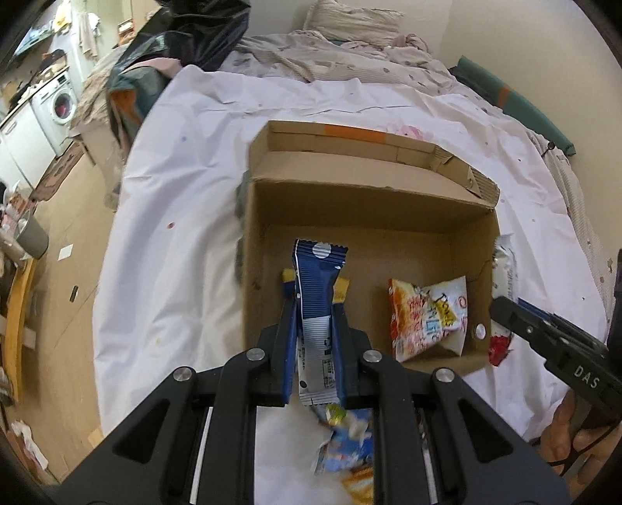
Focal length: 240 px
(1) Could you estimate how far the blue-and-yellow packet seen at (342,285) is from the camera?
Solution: 26.9 centimeters.
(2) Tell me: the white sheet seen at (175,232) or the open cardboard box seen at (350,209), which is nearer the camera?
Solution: The open cardboard box.
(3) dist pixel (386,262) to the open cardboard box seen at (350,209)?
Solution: 9.1 centimeters.
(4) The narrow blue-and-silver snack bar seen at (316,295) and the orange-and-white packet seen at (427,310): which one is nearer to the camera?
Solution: The narrow blue-and-silver snack bar.
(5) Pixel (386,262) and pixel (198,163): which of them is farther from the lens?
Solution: Pixel (198,163).
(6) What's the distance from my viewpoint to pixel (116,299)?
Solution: 23.8 centimeters.
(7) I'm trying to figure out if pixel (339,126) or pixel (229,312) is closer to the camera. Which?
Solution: Pixel (229,312).
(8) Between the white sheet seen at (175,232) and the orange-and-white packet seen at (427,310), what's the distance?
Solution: 35.0 centimeters.
